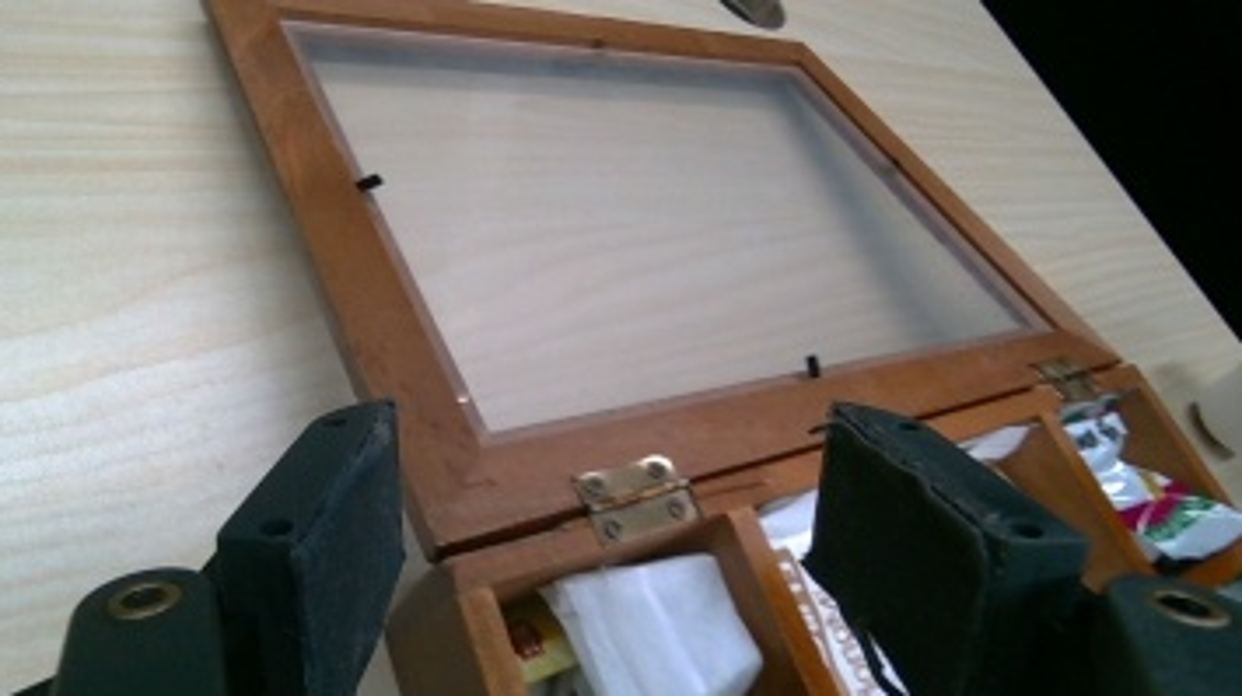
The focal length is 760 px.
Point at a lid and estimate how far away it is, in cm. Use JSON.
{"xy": [645, 250], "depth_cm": 26.2}
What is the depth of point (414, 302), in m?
0.167
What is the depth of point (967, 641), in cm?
7.1
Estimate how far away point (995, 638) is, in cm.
7.0
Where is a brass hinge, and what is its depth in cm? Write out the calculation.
Position in the image: (638, 501)
Opposite edges: (627, 467), (647, 534)
Size in pixels = √((647 − 627)² + (534 − 467)²) = 70 px
Physical size ≈ 1.4 cm
Depth = focal length × physical size / size in pixels = 760 × 1.4 / 70 = 15.2 cm
